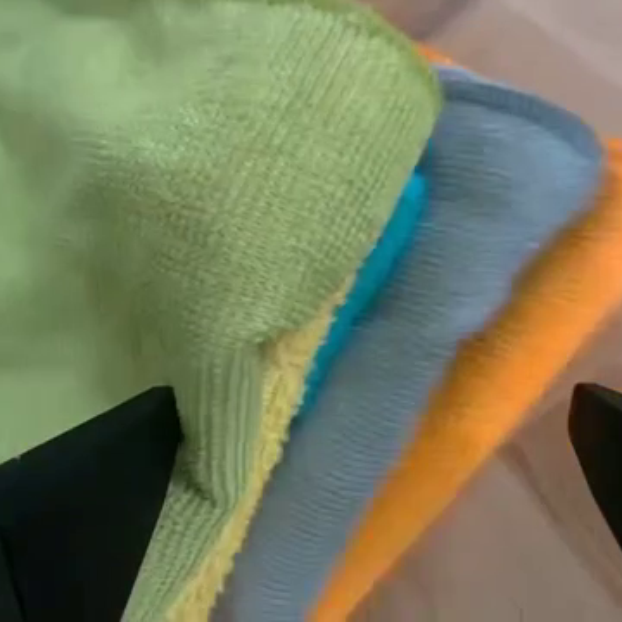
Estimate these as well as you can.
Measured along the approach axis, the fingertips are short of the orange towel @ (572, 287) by 1 inch.
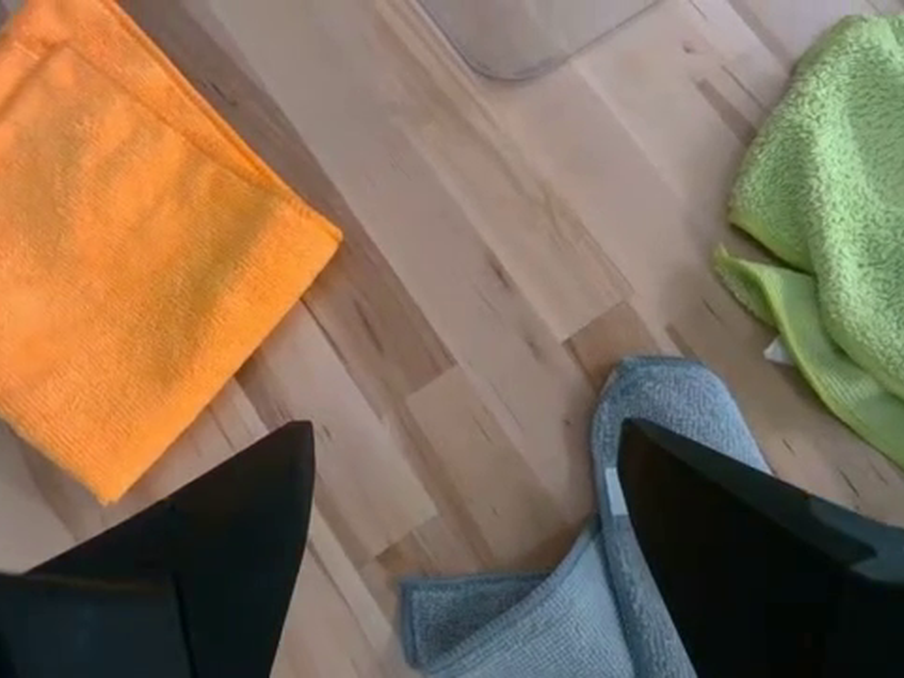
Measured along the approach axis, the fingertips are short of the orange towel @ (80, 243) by 7 inches.
